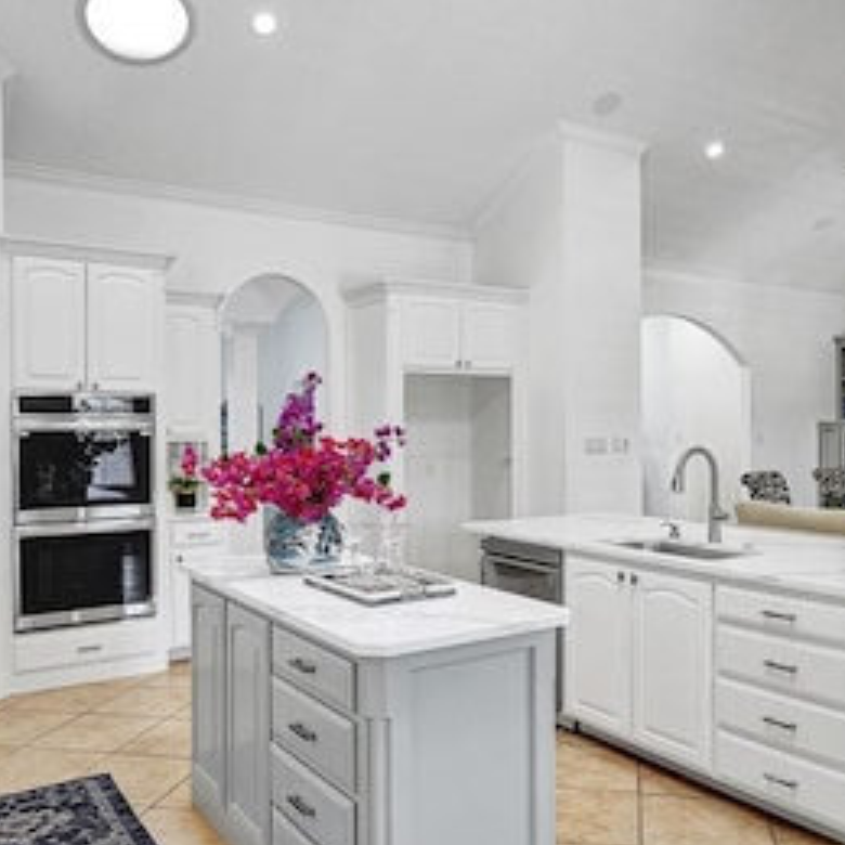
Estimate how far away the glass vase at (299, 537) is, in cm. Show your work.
Opposite edges: (262, 541), (346, 542)
Actual span: about 25.6 cm
Span in pixels = sqrt((346 - 262)^2 + (542 - 541)^2) = 84 px
Focal length: about 960 px
Depth = focal length * actual span / span in pixels = 960 * 25.6 / 84 = 292.6 cm
